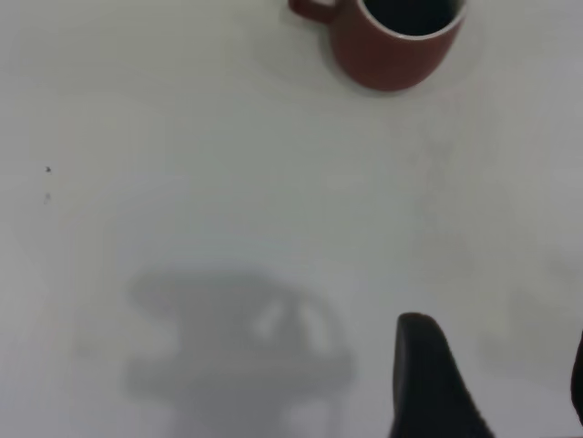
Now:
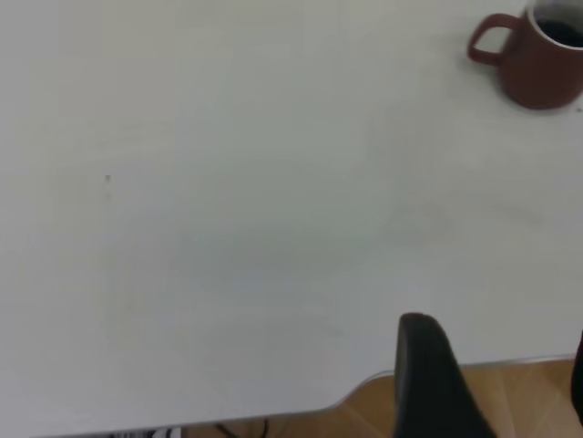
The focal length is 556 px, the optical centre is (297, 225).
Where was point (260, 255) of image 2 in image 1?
[235, 294]
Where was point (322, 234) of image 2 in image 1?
[311, 272]
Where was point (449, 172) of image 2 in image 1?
[474, 200]
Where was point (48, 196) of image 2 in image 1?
out of view
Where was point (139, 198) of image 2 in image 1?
[87, 204]
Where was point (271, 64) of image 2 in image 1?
[266, 16]
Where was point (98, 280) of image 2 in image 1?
[37, 312]
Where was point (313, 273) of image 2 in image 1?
[297, 321]
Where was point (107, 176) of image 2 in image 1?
[46, 169]
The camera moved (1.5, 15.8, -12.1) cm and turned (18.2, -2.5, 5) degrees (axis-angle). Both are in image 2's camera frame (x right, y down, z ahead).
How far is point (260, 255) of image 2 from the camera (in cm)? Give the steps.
Match in image 1: (235, 294)
Lens distortion: small
With the camera's turn undone = (235, 294) rotated by (-18.2, 2.5, -5) degrees = (270, 491)
Parallax in y = 491 − 255 = 236 px
Pixels from centre = 491 − 225 = 266 px
Depth = (focal length × move down − pixels from centre × move ahead) ÷ parallax = (556 × 15.8 − 266 × (-12.1)) ÷ 236 = (8784.8 − (-3218.6)) ÷ 236 = 12003.4 ÷ 236 = 50.9 cm
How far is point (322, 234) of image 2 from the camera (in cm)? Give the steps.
Match in image 1: (311, 272)
Lens distortion: small
With the camera's turn undone = (311, 272) rotated by (-18.2, 2.5, -5) degrees = (350, 459)
Parallax in y = 459 − 234 = 225 px
Pixels from centre = 459 − 225 = 234 px
Depth = (focal length × move down − pixels from centre × move ahead) ÷ parallax = (556 × 15.8 − 234 × (-12.1)) ÷ 225 = (8784.8 − (-2831.4)) ÷ 225 = 11616.2 ÷ 225 = 51.6 cm
